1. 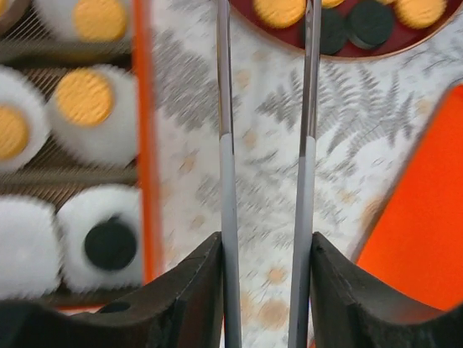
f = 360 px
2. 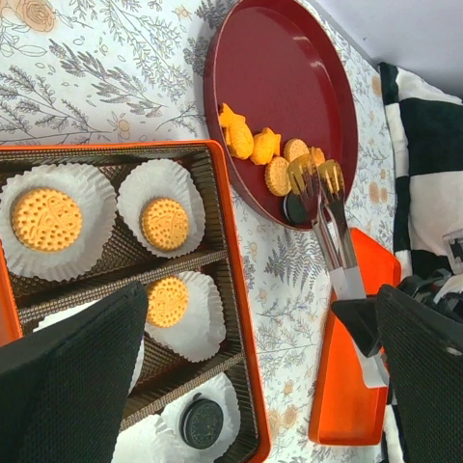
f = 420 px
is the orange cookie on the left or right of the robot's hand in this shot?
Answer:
Left
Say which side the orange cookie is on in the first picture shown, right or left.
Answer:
Right
